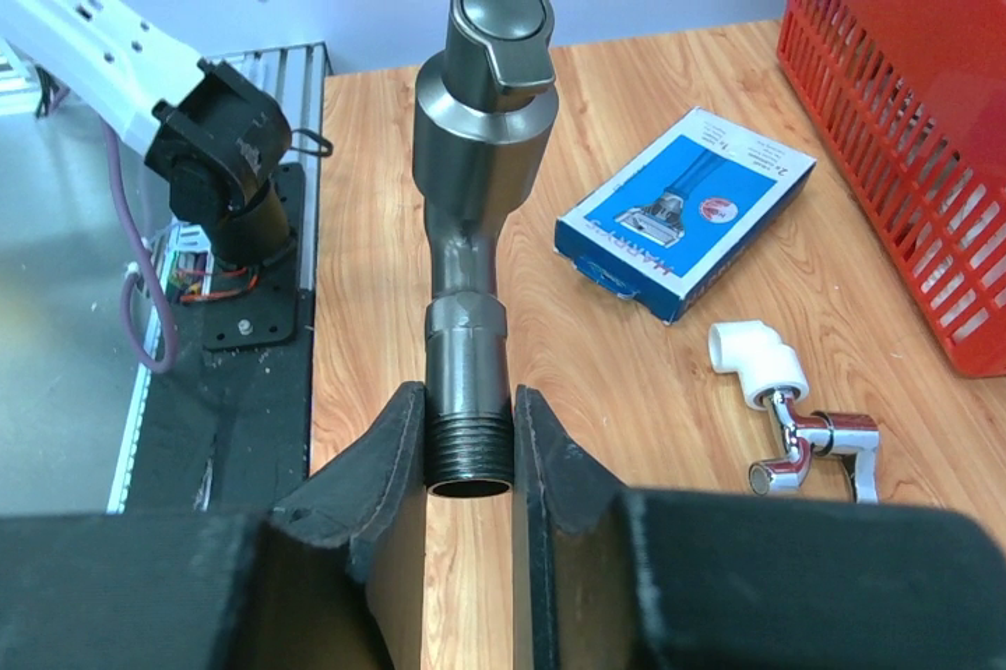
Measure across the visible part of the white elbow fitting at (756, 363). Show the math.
Actual span ~ 3.6 cm
Opposite edges: (740, 380), (780, 340)
Span in the image = sqrt((780 - 740)**2 + (380 - 340)**2) = 57 px
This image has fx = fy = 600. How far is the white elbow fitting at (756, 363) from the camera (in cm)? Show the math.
Depth = focal length * actual span / span in the image = 600 * 3.6 / 57 = 37.9 cm
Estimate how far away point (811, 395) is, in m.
0.40
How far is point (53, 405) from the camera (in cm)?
43.3
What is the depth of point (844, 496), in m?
0.36
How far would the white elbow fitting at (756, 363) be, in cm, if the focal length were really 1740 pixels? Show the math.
Depth = focal length * actual span / span in the image = 1740 * 3.6 / 57 = 109.9 cm
